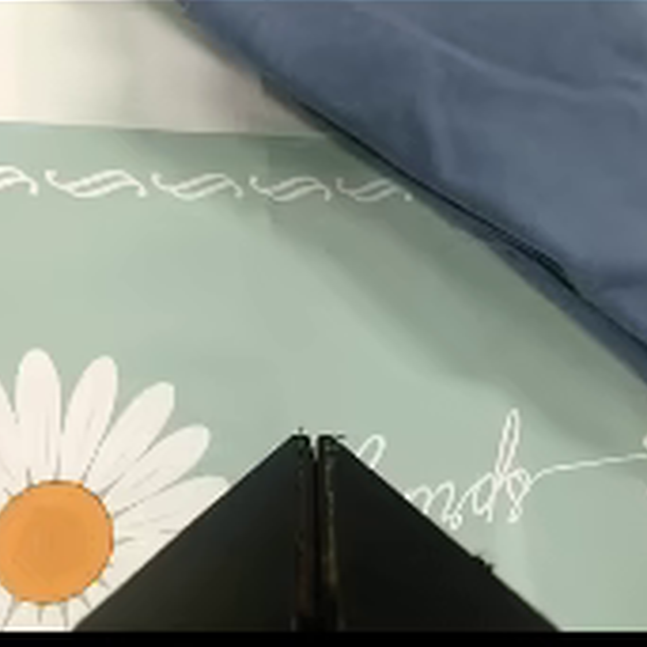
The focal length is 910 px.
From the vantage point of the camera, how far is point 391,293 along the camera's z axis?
0.345 metres

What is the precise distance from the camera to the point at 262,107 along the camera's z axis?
0.326 meters

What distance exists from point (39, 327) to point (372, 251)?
0.125 m

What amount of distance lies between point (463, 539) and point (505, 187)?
0.465 ft

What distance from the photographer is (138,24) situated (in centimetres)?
30.7

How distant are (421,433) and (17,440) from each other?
0.147 meters

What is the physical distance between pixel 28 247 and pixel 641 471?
269 mm

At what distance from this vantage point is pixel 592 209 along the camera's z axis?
38.8cm

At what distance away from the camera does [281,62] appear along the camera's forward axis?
12.97 inches

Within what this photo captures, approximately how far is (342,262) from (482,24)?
0.120 metres

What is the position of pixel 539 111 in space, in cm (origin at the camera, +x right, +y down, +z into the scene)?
(9.0, -8.9, 38.1)

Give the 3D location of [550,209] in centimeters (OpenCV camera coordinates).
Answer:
(9.5, -4.8, 38.0)

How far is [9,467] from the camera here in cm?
27.9

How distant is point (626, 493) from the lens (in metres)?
0.389

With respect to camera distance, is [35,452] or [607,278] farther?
[607,278]

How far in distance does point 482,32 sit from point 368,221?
98 mm

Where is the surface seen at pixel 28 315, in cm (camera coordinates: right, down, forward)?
(-9.2, -0.2, 28.5)

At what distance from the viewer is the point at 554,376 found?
376mm

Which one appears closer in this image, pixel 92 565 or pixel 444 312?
pixel 92 565

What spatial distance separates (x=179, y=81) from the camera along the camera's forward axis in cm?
31.3

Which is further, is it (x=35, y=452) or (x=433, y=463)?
(x=433, y=463)
